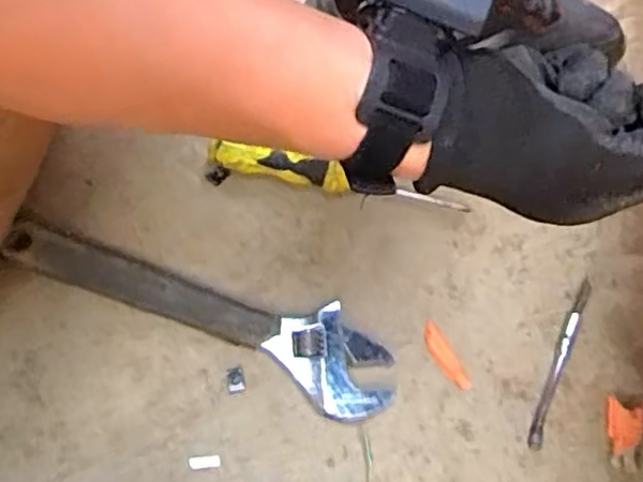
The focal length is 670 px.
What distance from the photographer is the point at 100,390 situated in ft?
1.469

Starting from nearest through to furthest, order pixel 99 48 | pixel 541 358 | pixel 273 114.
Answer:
pixel 99 48 → pixel 273 114 → pixel 541 358

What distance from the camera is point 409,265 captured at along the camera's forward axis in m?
0.509

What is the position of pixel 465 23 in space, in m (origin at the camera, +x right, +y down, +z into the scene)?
(0.062, -0.094, 0.293)

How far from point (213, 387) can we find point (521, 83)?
28.1cm

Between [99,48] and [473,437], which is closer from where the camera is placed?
[99,48]

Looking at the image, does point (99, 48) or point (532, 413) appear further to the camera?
point (532, 413)

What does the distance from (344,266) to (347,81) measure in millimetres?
246

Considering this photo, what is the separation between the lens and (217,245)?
1.634 feet

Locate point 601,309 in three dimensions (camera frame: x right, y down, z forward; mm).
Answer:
(206, 50, 508)

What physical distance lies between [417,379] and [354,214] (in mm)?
134

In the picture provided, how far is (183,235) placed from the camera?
1.642ft

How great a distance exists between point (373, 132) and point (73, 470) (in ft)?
0.982

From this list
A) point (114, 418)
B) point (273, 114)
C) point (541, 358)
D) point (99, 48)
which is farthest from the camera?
point (541, 358)

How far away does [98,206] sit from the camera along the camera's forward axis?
497 millimetres

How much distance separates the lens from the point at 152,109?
0.249 m

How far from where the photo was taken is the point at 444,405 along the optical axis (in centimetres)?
46.7

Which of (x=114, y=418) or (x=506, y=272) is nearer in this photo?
(x=114, y=418)

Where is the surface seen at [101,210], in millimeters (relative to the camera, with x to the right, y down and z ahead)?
(-167, -23, 496)

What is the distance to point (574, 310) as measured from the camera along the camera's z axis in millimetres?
503

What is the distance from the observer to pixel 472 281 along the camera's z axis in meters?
0.509

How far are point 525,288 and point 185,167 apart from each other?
0.276 metres

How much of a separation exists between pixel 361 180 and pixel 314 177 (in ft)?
0.700
